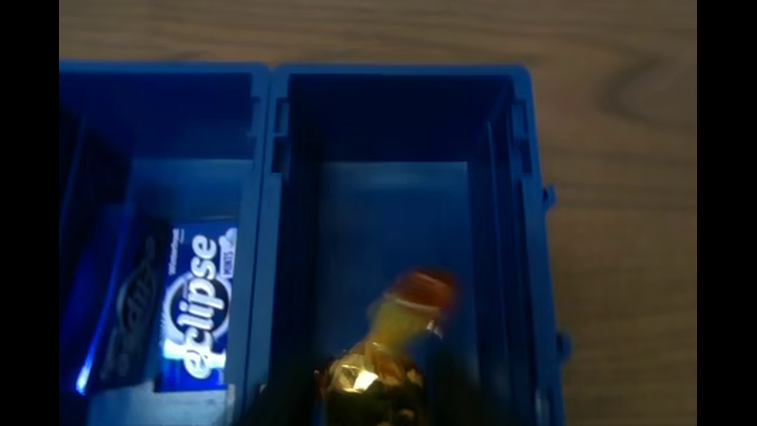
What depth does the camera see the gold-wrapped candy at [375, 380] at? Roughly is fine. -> Close to 85 mm.
